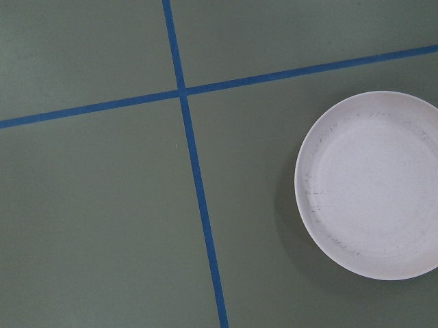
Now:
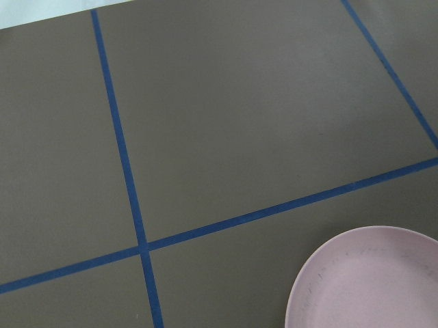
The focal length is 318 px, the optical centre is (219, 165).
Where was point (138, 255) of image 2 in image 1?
[178, 98]
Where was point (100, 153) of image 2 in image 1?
out of view
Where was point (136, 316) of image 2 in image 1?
[175, 145]
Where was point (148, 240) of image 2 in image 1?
[186, 86]
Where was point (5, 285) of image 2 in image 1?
[65, 110]
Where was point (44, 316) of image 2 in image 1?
[100, 137]
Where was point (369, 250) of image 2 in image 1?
[377, 113]
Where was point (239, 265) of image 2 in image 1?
[264, 115]
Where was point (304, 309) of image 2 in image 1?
[313, 153]
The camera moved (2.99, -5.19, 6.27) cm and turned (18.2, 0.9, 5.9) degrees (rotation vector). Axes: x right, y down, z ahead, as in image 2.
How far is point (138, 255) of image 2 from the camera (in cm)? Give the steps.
In image 1: (178, 98)
Lens distortion: small
Without the rotation = (178, 98) rotated by (-18.2, -0.9, -5.9) degrees = (172, 205)
Disparity in y = 205 - 255 = -50 px
Pixels from centre = 205 - 165 = 40 px
Depth = (focal length * move down - pixels from centre * move ahead) / disparity = (318 * (-5.19) - 40 * 6.27) / (-50) = (-1650.42 - 250.8) / (-50) = -1901.22 / (-50) = 38.0 cm
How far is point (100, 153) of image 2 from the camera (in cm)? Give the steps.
In image 1: out of view, so can't triangulate
Estimated depth: about 41.7 cm
